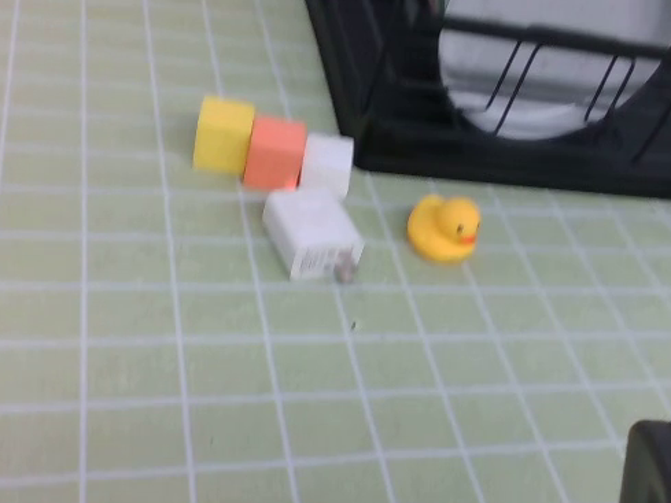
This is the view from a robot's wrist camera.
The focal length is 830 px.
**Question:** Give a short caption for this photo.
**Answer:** Toy duck and blocks beside a rack on tiles

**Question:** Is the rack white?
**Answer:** No, the rack is black.

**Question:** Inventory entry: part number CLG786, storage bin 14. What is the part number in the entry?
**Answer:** The part number is CLG786.

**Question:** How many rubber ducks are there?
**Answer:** There is one rubber duck.

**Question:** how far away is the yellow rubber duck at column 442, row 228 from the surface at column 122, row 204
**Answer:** 0.200 metres.

